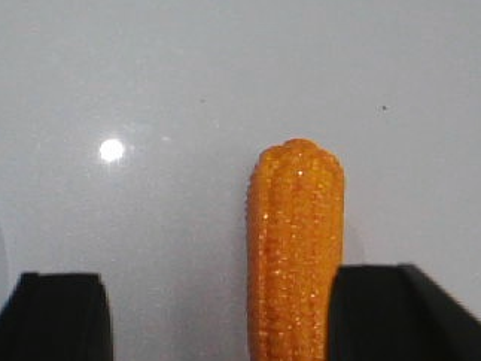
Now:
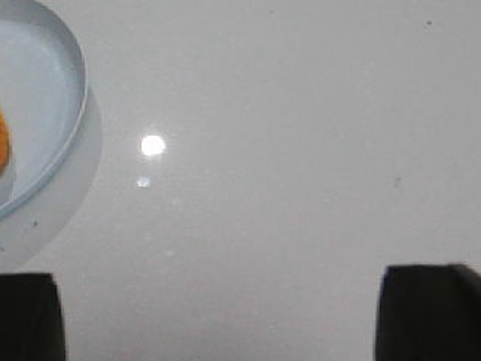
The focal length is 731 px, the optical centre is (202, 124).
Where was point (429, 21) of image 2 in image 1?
[384, 102]
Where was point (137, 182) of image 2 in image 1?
hidden
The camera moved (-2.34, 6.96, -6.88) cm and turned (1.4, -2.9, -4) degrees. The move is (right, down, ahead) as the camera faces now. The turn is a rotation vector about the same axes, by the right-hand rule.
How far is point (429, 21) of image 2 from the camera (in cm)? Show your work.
Same point in image 1: (384, 102)
Lens distortion: small
Corrected for the turn = (384, 102) rotated by (-1.4, 2.9, 4) degrees = (424, 134)
Shift in y = 134 − 21 = 113 px
Pixels from centre = 134 − 124 = 10 px
Depth = (focal length × move down − pixels from centre × move ahead) / shift = (731 × 6.96 − 10 × (-6.88)) / 113 = (5087.76 − (-68.8)) / 113 = 5156.56 / 113 = 45.6 cm
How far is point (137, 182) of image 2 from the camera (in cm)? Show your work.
Same point in image 1: hidden, so can't triangulate
Depth by eye ≈ 41.1 cm
